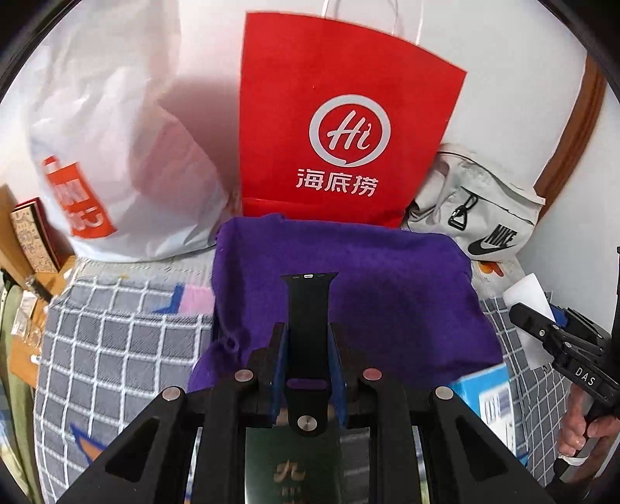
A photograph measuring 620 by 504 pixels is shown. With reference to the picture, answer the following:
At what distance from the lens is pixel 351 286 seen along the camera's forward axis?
0.937 feet

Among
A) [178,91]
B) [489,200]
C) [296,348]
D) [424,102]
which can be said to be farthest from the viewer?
[489,200]

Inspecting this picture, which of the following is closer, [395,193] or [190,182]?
[190,182]

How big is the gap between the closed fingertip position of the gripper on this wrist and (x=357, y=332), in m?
0.137

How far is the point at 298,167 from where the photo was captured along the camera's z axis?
245mm

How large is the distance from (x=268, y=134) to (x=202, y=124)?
0.136 m

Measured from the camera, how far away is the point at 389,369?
22.9cm

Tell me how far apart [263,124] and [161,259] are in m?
0.201

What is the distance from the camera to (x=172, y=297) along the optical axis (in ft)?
0.782

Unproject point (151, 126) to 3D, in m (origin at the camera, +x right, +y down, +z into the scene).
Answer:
(-0.123, -0.114, 0.134)

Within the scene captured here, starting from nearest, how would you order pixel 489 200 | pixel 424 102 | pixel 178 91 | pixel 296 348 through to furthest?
pixel 296 348
pixel 424 102
pixel 178 91
pixel 489 200

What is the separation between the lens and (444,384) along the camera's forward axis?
0.200m

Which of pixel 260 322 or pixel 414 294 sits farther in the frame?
pixel 414 294

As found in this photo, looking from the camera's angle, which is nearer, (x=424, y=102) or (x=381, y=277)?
(x=424, y=102)

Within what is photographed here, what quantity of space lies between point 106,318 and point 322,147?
0.311m

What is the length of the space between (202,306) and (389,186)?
0.259 meters

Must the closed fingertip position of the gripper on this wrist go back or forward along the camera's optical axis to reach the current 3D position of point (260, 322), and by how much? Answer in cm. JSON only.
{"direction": "forward", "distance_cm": 10.8}

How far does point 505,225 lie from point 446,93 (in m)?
0.261

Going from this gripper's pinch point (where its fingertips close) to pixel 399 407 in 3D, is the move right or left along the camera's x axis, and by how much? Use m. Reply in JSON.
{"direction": "right", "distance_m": 0.028}

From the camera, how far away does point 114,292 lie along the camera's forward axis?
21.9 cm

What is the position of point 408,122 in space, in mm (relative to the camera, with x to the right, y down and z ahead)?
(107, -154, 198)

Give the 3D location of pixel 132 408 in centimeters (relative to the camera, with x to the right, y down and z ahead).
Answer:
(-17.2, 13.8, 15.8)

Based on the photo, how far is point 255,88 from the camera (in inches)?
6.63

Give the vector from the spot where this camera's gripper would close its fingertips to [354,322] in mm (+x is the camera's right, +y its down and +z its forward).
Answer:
(54, 24, 127)

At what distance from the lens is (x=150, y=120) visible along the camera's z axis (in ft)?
0.425

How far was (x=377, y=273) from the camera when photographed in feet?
1.001

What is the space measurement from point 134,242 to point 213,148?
169 mm
